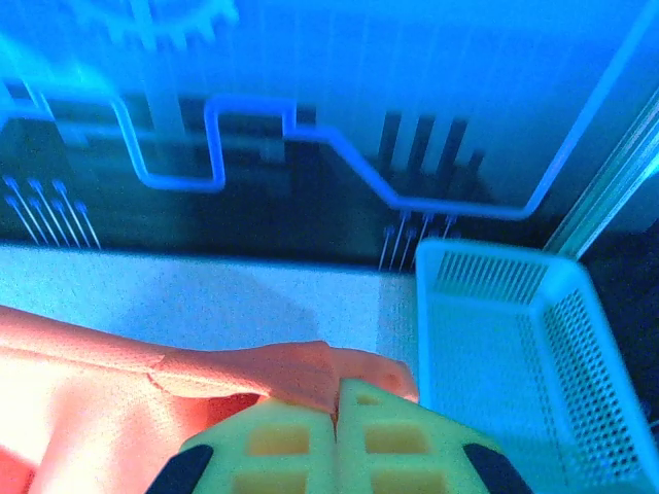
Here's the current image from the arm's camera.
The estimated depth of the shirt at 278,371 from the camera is 3.3 inches.
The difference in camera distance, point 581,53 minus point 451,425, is 14.5 inches.
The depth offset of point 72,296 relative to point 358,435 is 22.2 inches.
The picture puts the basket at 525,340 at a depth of 25.0 inches.
